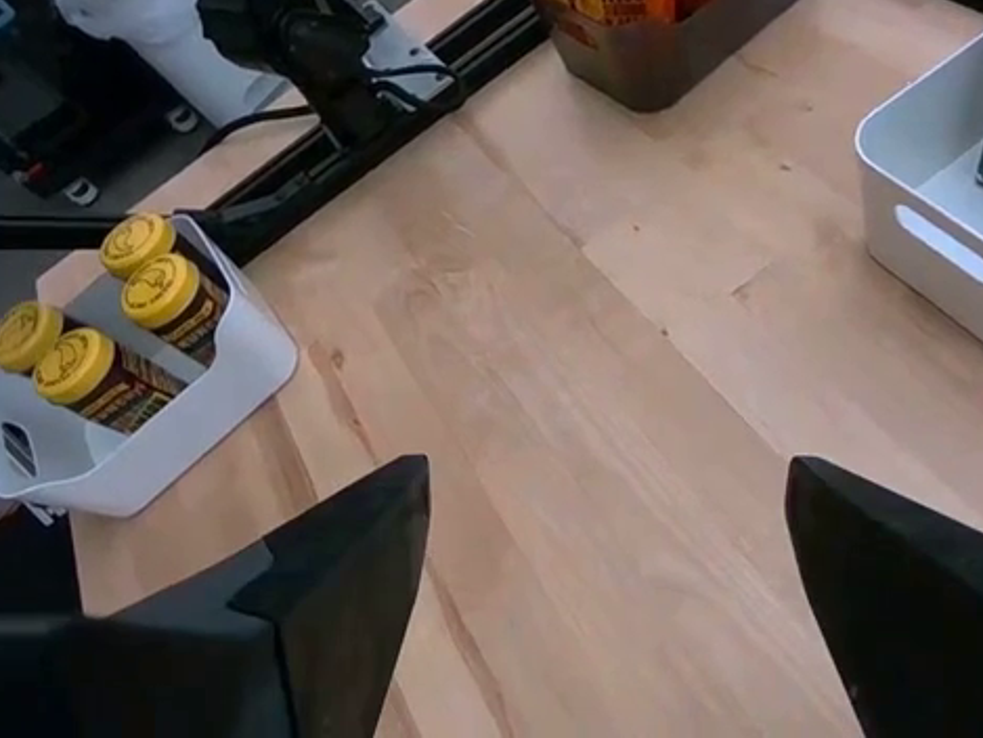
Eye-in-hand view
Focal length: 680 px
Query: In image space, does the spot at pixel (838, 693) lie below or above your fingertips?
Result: Below
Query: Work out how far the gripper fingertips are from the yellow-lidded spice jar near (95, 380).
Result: Around 0.411 metres
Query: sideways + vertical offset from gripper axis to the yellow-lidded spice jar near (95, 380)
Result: Left: 0.282 metres / down: 0.098 metres
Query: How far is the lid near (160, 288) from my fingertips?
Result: Around 0.409 metres
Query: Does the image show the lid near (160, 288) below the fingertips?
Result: No
